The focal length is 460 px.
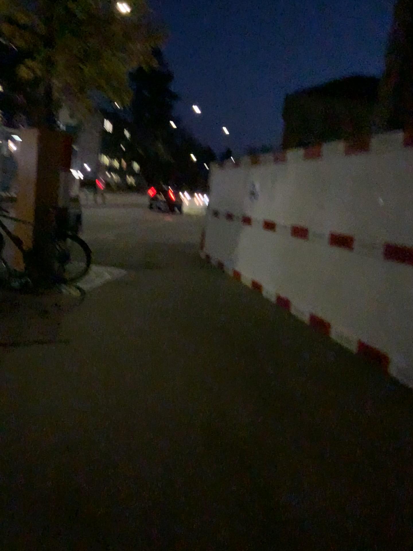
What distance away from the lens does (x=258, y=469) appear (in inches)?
94.8

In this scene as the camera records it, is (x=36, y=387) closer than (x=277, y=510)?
No

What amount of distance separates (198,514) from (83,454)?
69cm

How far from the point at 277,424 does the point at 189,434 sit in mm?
619

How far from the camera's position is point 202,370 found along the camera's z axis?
12.1ft

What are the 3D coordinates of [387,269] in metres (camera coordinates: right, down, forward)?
(1.65, 0.00, 4.18)

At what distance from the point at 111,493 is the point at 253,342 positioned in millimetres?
2692

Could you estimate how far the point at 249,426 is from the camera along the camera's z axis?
2861mm

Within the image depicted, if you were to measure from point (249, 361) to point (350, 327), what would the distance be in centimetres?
129

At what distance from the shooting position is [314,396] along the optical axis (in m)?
3.44

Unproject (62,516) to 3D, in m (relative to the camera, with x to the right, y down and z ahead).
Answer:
(-0.59, 1.02, 1.89)

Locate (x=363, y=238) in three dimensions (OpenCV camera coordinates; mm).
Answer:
(1570, -304, 4559)

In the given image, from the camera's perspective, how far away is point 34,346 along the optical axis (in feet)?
12.4

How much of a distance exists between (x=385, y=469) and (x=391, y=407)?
3.14 ft

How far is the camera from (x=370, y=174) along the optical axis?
4461mm

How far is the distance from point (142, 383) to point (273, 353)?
1506 mm

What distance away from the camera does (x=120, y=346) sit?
13.2 feet

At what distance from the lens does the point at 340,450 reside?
2695mm

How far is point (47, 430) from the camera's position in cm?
255
